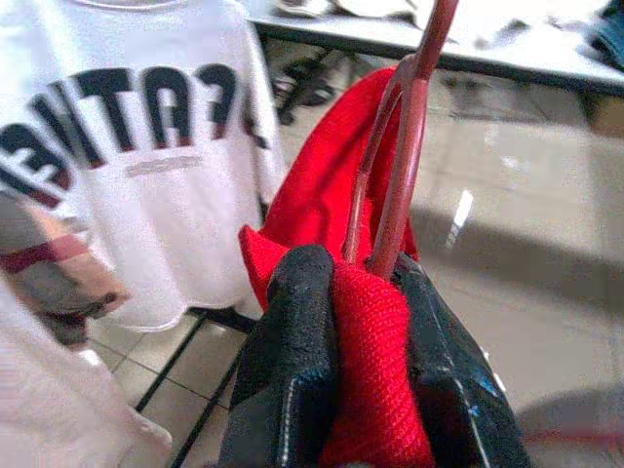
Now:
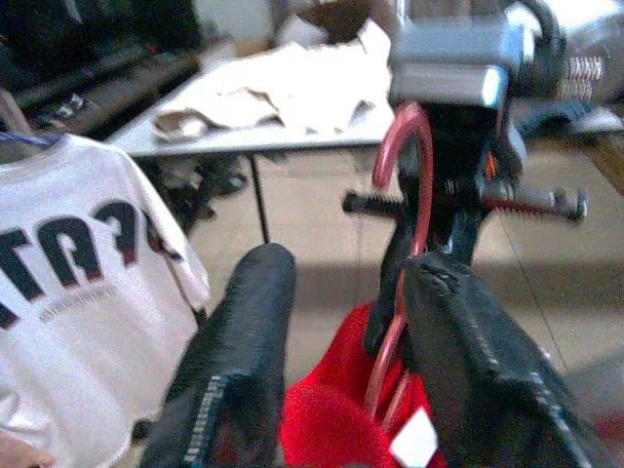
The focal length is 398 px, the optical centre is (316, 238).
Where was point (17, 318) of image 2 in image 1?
[105, 162]
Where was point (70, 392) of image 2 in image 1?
[138, 249]
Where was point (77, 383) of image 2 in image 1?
[146, 243]
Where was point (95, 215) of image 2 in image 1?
[199, 76]
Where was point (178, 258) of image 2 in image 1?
[264, 147]
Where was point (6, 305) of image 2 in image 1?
[99, 146]
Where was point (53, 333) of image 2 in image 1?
[134, 190]
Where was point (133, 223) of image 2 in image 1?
[231, 97]
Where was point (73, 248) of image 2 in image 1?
[173, 105]
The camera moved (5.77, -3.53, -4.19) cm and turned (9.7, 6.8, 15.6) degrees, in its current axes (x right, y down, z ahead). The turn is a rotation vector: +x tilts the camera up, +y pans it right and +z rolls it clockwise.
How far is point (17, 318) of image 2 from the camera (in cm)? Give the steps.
Match in image 1: (105, 162)
Lens distortion: small
Corrected for the turn = (105, 162) rotated by (-9.7, -6.8, -15.6) degrees = (37, 296)
Disparity in y = 296 - 318 = -22 px
Pixels from centre = 296 - 238 = 58 px
Depth = (focal length × move down - pixels from centre × move ahead) / disparity = (398 × (-3.53) - 58 × (-4.19)) / (-22) = (-1404.94 - (-243.02)) / (-22) = -1161.92 / (-22) = 52.8 cm
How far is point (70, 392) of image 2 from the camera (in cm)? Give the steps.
Match in image 1: (138, 249)
Lens distortion: small
Corrected for the turn = (138, 249) rotated by (-9.7, -6.8, -15.6) degrees = (92, 379)
Disparity in x = 92 - 70 = 22 px
Pixels from centre = 92 - 316 = -224 px
Depth = (focal length × move right - pixels from centre × move ahead) / disparity = (398 × 5.77 - (-224) × (-4.19)) / 22 = (2296.46 - 938.56) / 22 = 1357.9 / 22 = 61.7 cm
